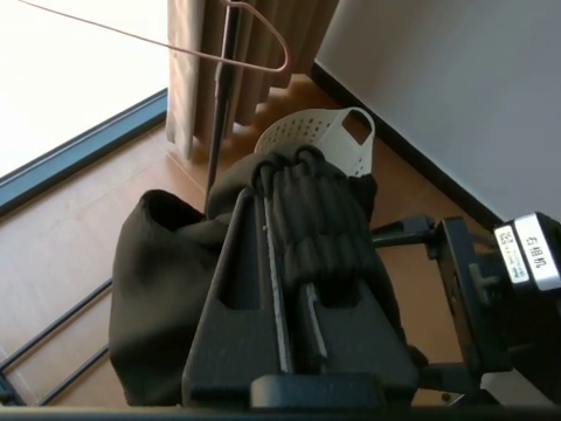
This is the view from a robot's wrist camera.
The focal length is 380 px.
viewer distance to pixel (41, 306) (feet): 4
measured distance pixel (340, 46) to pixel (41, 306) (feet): 5
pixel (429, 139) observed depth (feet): 5
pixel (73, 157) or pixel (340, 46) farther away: pixel (340, 46)
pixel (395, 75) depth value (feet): 5
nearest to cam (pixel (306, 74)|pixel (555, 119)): pixel (555, 119)
